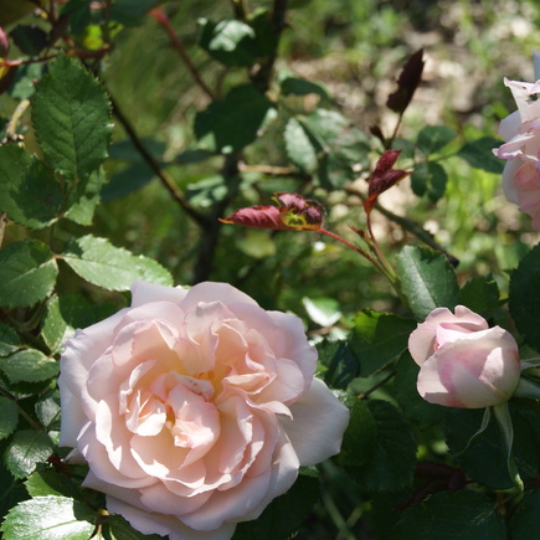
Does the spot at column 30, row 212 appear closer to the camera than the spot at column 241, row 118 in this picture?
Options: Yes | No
Yes
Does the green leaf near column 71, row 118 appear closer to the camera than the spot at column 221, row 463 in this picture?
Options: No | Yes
No
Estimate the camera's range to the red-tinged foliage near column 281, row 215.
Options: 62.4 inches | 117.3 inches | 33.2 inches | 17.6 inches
17.6 inches
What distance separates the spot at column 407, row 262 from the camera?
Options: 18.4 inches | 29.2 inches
18.4 inches
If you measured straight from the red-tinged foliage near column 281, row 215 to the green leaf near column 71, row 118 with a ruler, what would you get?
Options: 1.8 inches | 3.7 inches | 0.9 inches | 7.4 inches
3.7 inches
